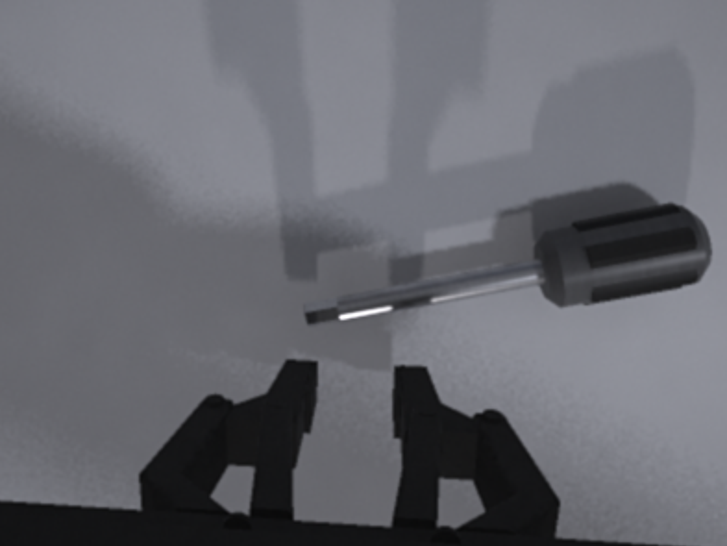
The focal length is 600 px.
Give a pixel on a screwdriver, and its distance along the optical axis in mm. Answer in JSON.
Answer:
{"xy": [561, 267], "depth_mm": 156}

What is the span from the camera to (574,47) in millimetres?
164

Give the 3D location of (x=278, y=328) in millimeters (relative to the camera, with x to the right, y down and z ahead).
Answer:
(-27, 17, 186)

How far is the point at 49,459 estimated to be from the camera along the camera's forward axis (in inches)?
7.89

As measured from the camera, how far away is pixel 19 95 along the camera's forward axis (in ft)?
0.566

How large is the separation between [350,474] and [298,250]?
0.077 m

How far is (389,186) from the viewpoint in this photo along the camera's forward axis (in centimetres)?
17.5

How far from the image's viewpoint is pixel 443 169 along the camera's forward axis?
173mm

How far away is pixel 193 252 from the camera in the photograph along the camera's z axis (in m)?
0.181

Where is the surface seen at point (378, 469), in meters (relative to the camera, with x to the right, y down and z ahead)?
(0.005, 0.064, 0.196)

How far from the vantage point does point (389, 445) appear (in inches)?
7.62

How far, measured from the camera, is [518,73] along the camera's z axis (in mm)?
166
